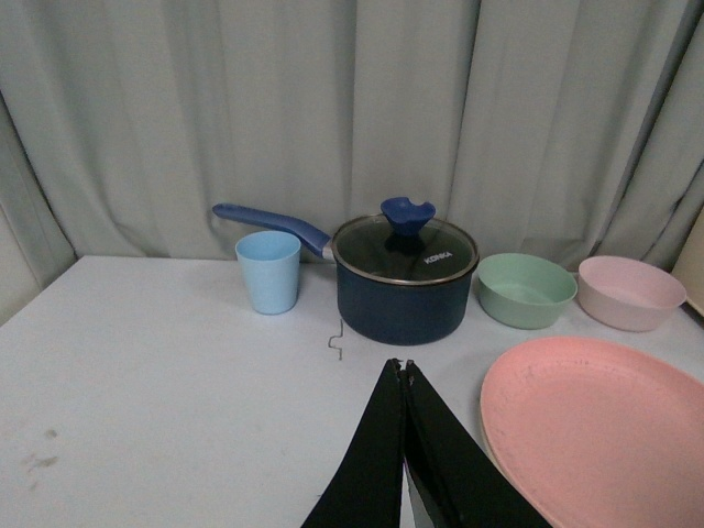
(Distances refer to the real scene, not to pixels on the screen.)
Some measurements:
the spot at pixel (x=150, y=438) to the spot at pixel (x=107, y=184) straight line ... 35.7 cm
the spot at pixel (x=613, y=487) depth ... 34.7 cm
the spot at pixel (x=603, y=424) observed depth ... 40.0 cm
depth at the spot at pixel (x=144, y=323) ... 52.8 cm
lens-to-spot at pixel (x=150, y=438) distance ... 39.2 cm
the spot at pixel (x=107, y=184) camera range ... 58.1 cm
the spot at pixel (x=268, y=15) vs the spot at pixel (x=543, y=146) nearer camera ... the spot at pixel (x=268, y=15)
